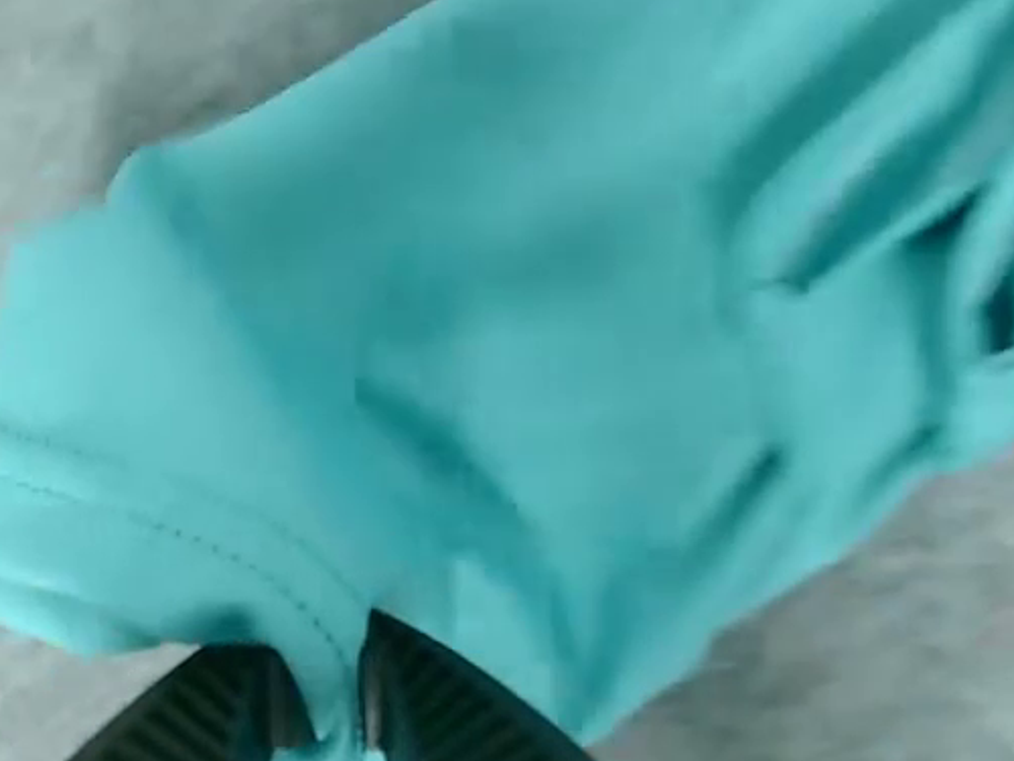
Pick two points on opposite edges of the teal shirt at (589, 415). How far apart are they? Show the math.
Real size ≈ 13.4 cm
Edge pixels: (337, 64), (735, 618)
Apparent size = √((735 - 337)² + (618 - 64)²) = 682 px
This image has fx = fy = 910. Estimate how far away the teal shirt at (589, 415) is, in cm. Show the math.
Depth = focal length · real size / apparent size = 910 · 13.4 / 682 = 17.9 cm
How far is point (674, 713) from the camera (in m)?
0.21
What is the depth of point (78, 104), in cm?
18.1
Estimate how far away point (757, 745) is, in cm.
20.7
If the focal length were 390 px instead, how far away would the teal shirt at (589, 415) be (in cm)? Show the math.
Depth = focal length · real size / apparent size = 390 · 13.4 / 682 = 7.7 cm
